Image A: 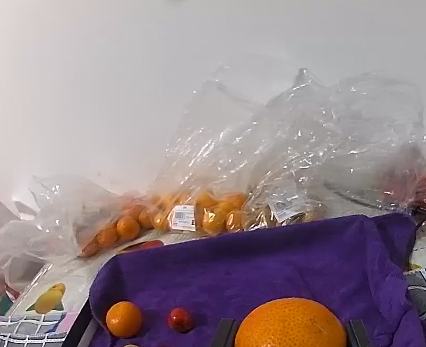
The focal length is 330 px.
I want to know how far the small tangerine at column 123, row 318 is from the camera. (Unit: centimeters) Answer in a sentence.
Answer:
The image puts the small tangerine at column 123, row 318 at a depth of 30.5cm.
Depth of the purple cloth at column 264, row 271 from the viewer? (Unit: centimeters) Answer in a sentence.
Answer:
The camera sees the purple cloth at column 264, row 271 at a depth of 34.7cm.
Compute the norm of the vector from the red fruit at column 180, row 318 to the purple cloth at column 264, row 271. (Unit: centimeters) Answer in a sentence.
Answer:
The estimated distance from the purple cloth at column 264, row 271 to the red fruit at column 180, row 318 is 11.1cm.
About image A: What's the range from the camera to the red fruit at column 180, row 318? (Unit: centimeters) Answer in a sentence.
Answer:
From where the picture was taken, the red fruit at column 180, row 318 is about 29.0cm away.
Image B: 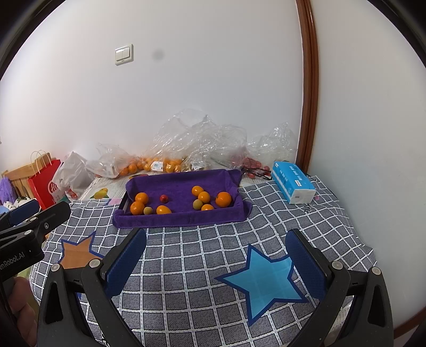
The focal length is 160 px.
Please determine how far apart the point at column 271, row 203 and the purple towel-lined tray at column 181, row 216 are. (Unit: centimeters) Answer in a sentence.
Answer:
Going straight from the point at column 271, row 203 to the purple towel-lined tray at column 181, row 216 covers 24.8cm.
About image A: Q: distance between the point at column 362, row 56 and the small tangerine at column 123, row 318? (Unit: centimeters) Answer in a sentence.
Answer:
The point at column 362, row 56 and the small tangerine at column 123, row 318 sit about 46.5cm from each other.
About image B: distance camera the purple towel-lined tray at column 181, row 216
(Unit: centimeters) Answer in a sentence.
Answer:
The image puts the purple towel-lined tray at column 181, row 216 at a depth of 37.5cm.
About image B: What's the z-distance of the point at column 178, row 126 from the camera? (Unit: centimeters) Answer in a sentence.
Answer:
Seen from the camera, the point at column 178, row 126 lies at a depth of 57.6cm.
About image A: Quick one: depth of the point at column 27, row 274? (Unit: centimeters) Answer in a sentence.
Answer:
The image puts the point at column 27, row 274 at a depth of 63.2cm.
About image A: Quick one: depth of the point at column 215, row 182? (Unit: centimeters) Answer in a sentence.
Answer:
The point at column 215, row 182 lies at roughly 48.8cm from the camera.
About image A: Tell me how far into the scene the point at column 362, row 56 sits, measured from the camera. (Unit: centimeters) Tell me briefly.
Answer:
The point at column 362, row 56 sits 43.3cm from the camera.
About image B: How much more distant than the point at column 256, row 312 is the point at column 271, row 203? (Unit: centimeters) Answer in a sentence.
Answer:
From the viewpoint, the point at column 271, row 203 is farther than the point at column 256, row 312 by approximately 23.7cm.
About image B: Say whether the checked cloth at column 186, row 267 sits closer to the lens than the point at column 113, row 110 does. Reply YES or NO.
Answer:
YES.
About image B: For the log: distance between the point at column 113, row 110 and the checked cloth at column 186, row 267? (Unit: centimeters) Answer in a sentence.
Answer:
In the real scene, the point at column 113, row 110 and the checked cloth at column 186, row 267 are separated by 68.5cm, point to point.
